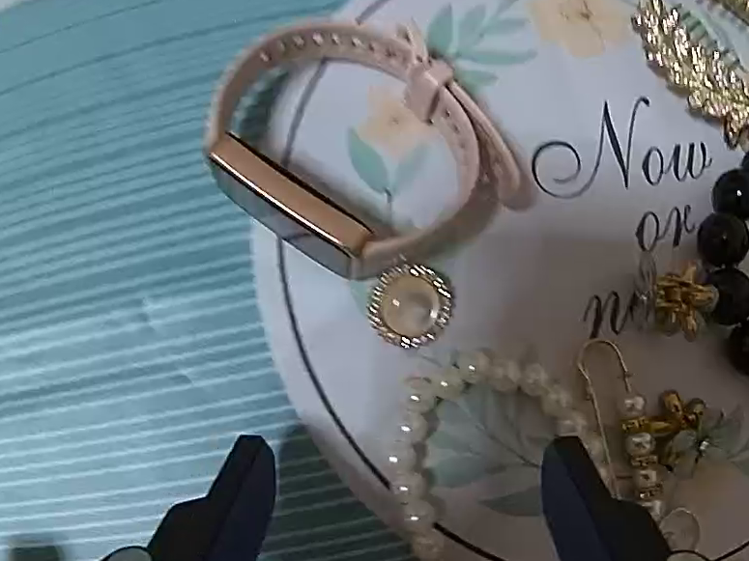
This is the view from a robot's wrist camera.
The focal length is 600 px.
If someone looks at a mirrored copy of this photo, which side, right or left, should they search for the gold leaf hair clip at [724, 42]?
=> left
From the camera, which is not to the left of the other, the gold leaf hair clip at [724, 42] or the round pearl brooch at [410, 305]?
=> the gold leaf hair clip
